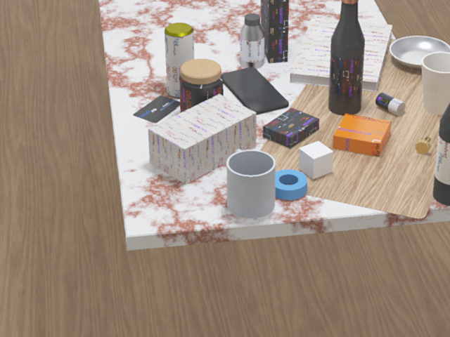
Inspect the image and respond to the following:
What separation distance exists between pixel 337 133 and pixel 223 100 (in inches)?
8.01

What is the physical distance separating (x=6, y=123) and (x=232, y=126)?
1.714 meters

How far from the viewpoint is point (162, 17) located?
2.505m

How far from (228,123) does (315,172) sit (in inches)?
6.56

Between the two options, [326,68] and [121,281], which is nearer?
[326,68]

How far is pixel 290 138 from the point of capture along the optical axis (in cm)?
206.1

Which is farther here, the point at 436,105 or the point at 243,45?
the point at 243,45

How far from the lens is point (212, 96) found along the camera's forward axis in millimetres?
2094

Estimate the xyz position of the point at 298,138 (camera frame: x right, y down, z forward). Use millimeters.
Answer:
(127, -52, 2080)

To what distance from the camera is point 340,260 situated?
9.883 feet

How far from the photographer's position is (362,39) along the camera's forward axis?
2.097 meters

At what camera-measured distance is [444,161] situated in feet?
6.195

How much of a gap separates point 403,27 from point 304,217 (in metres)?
2.306

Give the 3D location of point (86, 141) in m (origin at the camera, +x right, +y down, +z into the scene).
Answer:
(-0.401, -0.079, 3.499)

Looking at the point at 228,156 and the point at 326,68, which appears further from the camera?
the point at 326,68

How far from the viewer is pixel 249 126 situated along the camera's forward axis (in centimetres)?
204.5

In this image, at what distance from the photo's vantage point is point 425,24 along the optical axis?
4104 mm

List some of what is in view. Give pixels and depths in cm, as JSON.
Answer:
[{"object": "bottle", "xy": [252, 42], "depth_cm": 228.3}, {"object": "mug", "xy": [250, 183], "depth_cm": 186.7}]
